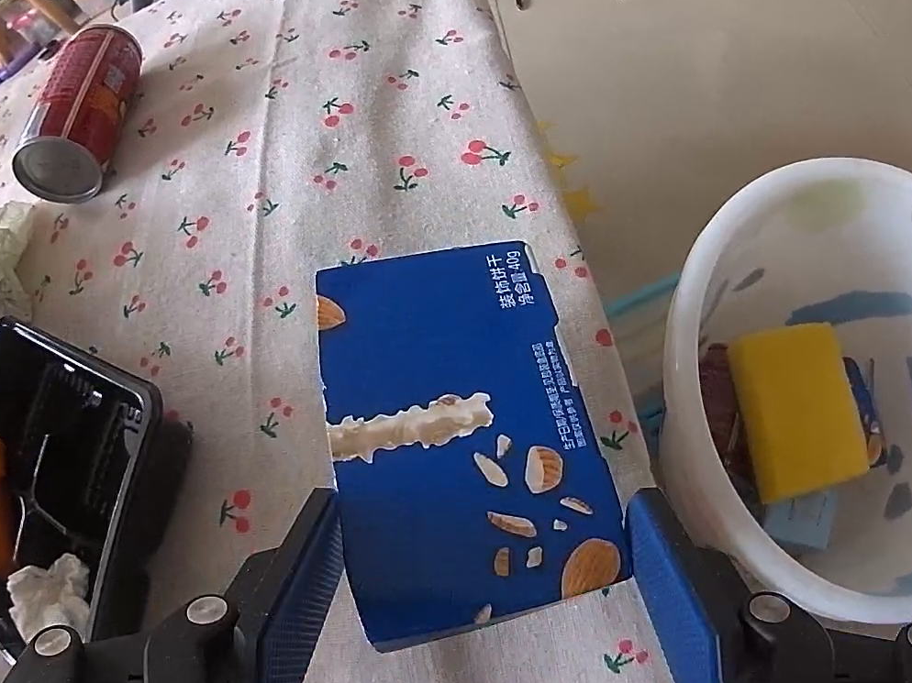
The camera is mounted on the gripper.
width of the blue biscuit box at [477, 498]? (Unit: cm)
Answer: Around 5.6 centimeters
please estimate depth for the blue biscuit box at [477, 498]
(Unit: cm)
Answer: Around 11.3 centimeters
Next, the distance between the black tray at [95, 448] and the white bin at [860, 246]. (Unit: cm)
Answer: Around 34.5 centimeters
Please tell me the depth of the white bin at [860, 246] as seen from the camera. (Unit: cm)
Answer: Around 23.2 centimeters
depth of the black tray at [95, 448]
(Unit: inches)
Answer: Around 6.7 inches
